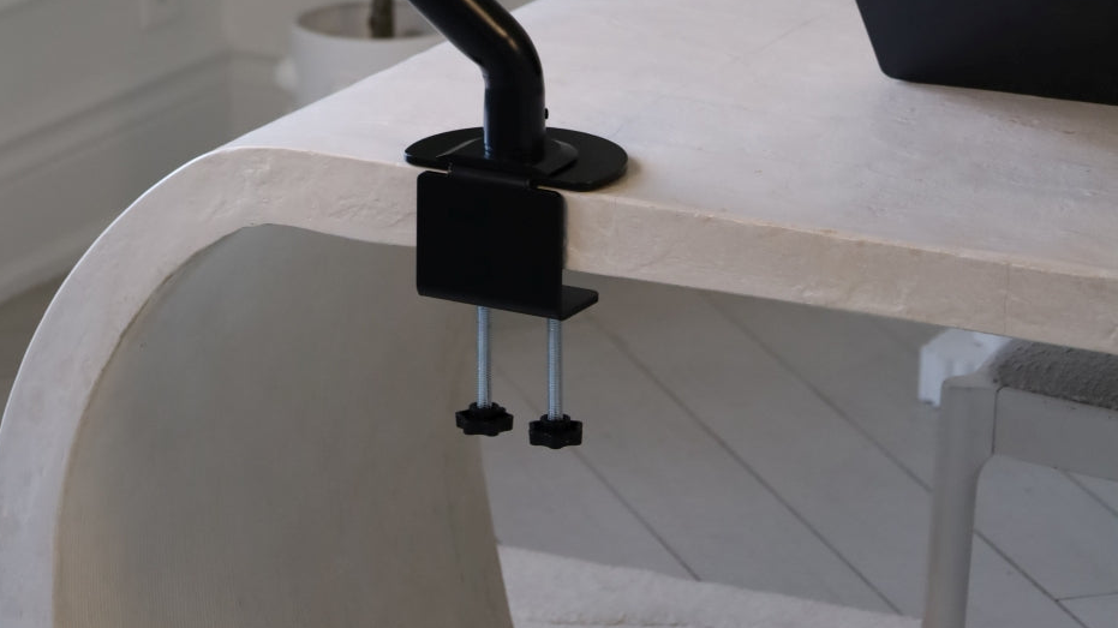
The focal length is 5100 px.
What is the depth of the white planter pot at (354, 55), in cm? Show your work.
Endpoints: (277, 82), (418, 13)
Actual size ≈ 15.2 cm
Apparent size = sqrt((418 - 277)^2 + (82 - 13)^2) = 157 px
Depth = focal length * actual size / apparent size = 5100 * 15.2 / 157 = 493.8 cm
